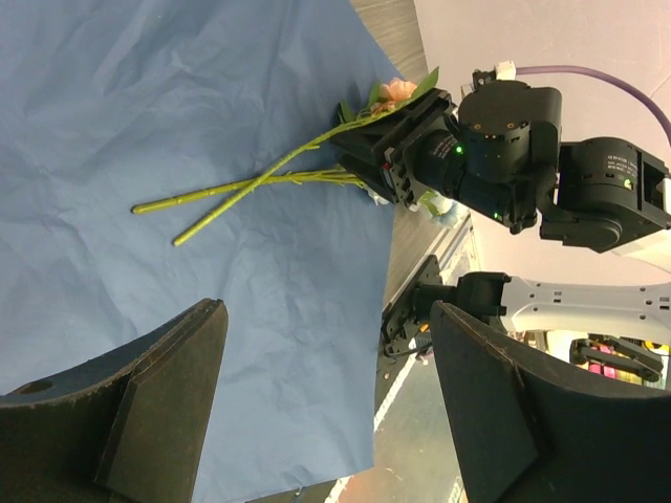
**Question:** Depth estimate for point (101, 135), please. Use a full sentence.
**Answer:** The depth of point (101, 135) is 27.8 centimetres.

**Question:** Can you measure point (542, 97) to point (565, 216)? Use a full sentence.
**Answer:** Measured point to point, point (542, 97) and point (565, 216) are 9.2 centimetres apart.

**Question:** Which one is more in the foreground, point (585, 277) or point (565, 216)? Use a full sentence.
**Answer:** Checking point (585, 277) against point (565, 216), the one with less depth is point (565, 216).

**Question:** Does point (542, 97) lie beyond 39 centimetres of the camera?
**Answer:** Nope

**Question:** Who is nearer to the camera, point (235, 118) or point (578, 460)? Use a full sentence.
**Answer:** In the comparison between point (235, 118) and point (578, 460), the closer to the camera is point (578, 460).

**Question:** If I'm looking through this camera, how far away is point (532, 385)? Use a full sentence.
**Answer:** The distance from the camera to point (532, 385) is 7.3 centimetres.

